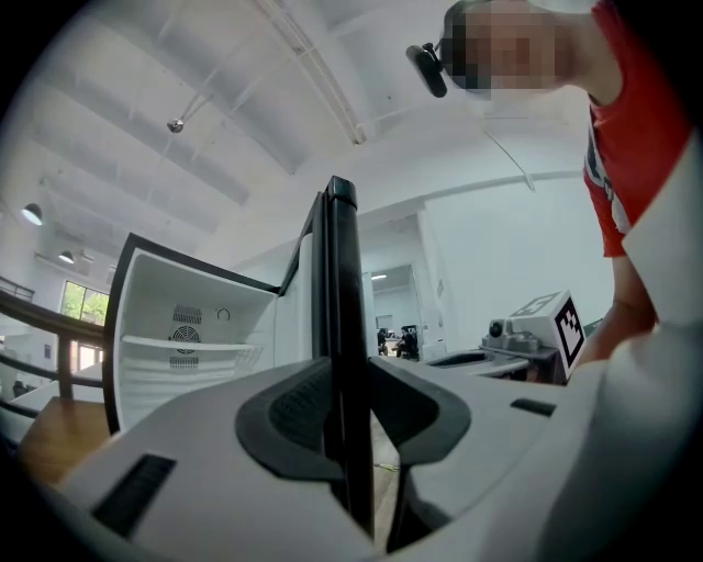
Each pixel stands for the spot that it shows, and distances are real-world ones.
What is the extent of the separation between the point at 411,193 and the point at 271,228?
1.941 metres

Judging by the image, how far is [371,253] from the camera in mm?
3901

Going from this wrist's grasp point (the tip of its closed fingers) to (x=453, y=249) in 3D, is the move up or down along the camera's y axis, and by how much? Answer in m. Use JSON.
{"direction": "up", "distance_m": 0.305}

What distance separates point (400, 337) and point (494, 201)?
16.775 ft

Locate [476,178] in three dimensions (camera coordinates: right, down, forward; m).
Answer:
(1.176, -0.959, 1.193)

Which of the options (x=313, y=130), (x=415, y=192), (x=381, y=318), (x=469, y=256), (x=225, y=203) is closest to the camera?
(x=469, y=256)

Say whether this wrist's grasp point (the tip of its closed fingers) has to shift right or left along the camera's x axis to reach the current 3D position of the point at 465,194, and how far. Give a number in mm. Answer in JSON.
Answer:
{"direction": "right", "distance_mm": 1058}

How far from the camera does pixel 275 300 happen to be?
50.2 cm

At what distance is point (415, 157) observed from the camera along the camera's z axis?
153.7 centimetres

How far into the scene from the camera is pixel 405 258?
3491 millimetres

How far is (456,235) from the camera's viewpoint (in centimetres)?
124.1

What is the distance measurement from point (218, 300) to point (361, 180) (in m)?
1.889

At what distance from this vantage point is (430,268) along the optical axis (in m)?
2.850

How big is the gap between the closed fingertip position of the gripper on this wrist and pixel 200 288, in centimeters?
46.4

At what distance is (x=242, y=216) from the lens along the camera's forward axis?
298.2 centimetres

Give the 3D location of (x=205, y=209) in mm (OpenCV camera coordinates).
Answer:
(-3501, -1721, 3063)

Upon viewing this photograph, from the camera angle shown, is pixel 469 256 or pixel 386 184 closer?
pixel 469 256

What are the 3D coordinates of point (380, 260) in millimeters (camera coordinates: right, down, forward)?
(680, -448, 3754)

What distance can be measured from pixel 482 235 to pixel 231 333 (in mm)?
1748

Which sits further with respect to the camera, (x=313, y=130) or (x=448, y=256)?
(x=313, y=130)

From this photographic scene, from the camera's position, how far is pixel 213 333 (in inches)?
17.81

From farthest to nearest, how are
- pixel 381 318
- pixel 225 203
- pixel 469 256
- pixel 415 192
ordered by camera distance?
pixel 381 318 → pixel 225 203 → pixel 415 192 → pixel 469 256

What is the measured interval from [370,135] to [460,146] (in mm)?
1186

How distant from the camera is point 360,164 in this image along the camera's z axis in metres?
1.860

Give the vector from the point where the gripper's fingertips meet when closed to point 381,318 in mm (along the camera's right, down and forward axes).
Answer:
(1023, 1254, 5324)

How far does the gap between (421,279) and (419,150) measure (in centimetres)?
231.2
